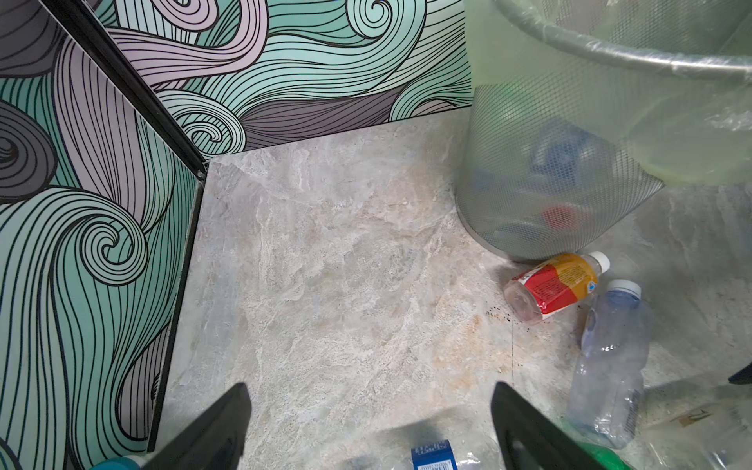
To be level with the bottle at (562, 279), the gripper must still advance 20.7 centimeters.
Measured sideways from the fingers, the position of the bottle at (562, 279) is 23.7 centimeters to the right.
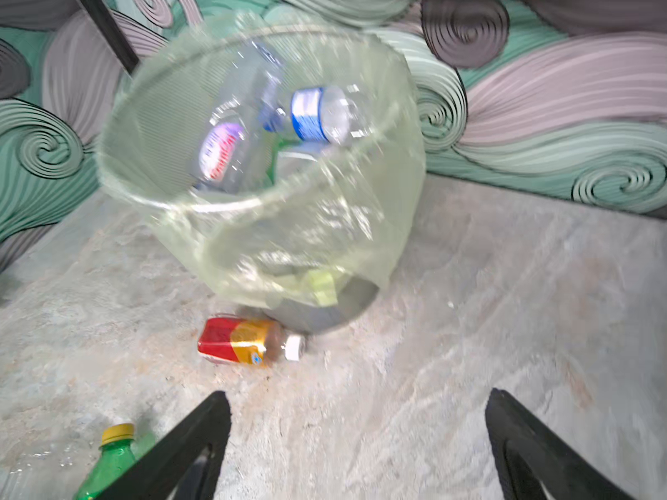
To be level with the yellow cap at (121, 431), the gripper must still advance 14.3 centimeters.
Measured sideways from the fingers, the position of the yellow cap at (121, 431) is 27.6 centimeters to the left.
